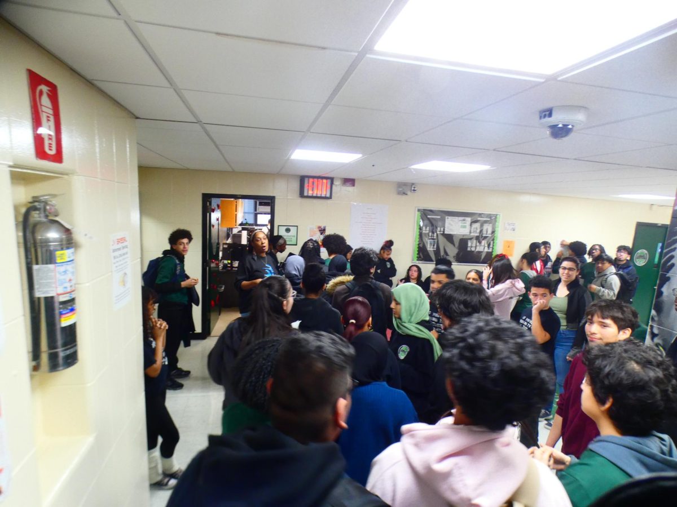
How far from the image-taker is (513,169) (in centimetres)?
331

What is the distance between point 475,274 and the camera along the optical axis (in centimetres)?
339

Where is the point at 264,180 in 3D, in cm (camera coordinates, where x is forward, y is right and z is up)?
(464, -103, 102)

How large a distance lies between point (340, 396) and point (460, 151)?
7.57 feet

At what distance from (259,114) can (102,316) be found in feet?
4.02

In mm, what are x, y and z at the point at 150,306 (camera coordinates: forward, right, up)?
(2121, -1198, -341)

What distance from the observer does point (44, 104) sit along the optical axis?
1.04 meters

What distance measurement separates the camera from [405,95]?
1.41m

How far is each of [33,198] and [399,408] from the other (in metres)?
1.46

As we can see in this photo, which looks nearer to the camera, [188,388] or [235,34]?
[235,34]

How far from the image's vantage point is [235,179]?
15.0ft

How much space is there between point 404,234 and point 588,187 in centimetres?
247

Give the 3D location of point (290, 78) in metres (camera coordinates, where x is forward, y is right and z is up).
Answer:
(1.27, -0.18, 0.67)

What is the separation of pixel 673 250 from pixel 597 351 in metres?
2.31

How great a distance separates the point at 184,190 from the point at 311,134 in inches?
113

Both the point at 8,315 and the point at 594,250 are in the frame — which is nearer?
the point at 8,315

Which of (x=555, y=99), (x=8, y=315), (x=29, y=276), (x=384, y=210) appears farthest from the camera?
(x=384, y=210)

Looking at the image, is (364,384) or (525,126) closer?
(364,384)

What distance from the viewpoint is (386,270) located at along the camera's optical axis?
4.86 metres

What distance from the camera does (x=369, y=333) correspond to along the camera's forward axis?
150 centimetres

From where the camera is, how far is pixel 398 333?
191 cm

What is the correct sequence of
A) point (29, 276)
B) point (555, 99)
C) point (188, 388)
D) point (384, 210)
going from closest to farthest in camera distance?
point (29, 276)
point (555, 99)
point (188, 388)
point (384, 210)

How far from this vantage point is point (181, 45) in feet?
3.39
